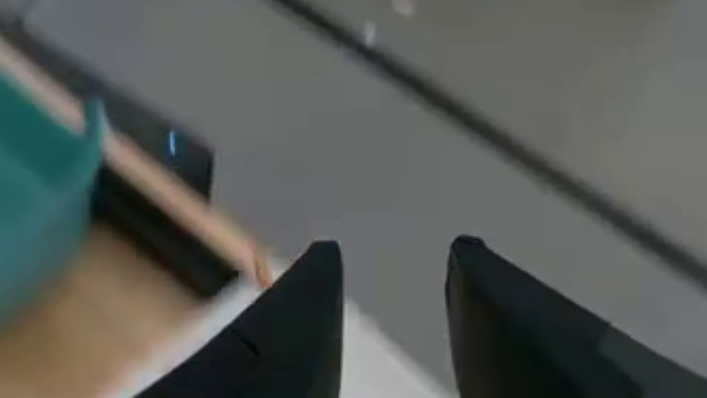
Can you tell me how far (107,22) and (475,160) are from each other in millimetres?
893

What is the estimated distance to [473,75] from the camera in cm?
171.4

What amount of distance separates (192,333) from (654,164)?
1651 mm

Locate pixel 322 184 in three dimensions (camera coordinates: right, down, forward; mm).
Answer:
(-64, -32, 1421)

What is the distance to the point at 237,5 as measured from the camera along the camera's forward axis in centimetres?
166.0

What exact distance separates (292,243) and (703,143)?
113.4 centimetres

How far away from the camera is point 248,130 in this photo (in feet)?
4.770

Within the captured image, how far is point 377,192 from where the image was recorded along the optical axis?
4.737 feet

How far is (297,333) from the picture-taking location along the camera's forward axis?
0.075m

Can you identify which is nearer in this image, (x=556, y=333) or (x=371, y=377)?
(x=556, y=333)

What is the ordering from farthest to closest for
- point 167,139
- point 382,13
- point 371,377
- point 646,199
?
point 382,13 → point 646,199 → point 167,139 → point 371,377

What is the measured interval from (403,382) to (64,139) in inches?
7.31

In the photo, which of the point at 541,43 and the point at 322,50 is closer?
the point at 322,50

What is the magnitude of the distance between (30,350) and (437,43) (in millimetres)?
1561

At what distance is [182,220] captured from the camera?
330 mm

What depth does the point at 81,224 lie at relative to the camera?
0.971 feet

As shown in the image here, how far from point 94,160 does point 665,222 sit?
155.4cm

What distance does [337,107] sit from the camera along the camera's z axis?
1.547 metres

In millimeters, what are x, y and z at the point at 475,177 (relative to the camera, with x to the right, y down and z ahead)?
(269, -49, 1530)

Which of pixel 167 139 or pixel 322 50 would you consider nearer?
pixel 167 139

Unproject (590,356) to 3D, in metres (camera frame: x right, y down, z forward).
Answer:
(0.024, 0.016, 0.071)

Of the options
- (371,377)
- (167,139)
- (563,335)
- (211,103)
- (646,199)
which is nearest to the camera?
(563,335)

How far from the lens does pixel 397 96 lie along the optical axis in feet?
5.285
